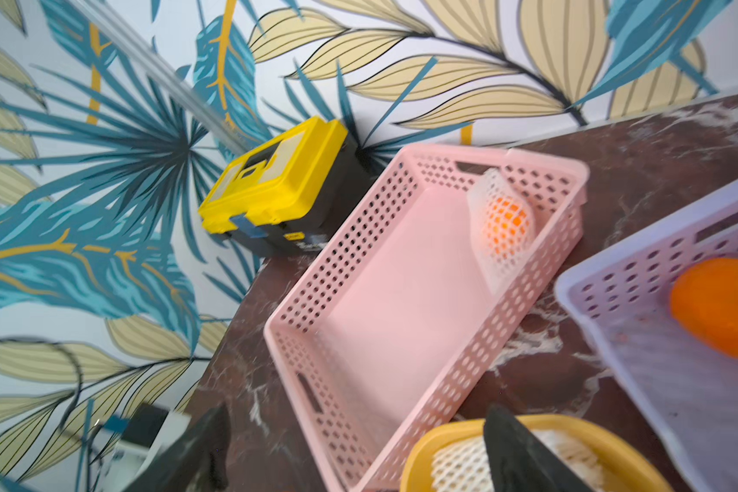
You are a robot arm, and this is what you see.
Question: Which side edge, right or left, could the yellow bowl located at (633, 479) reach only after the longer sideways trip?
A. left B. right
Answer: A.

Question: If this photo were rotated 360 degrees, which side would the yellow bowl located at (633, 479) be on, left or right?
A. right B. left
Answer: A.

